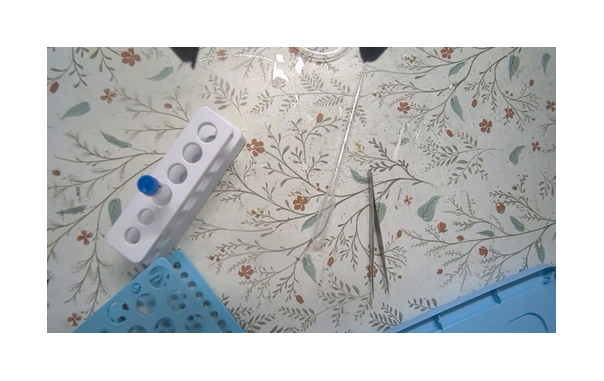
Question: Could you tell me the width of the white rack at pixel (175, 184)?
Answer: 6.1 centimeters.

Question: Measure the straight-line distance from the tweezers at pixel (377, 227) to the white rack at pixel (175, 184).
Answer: 21.5 centimeters.

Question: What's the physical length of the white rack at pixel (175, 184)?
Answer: 14.0 centimeters.

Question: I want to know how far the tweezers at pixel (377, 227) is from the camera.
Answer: 29.1 centimeters.

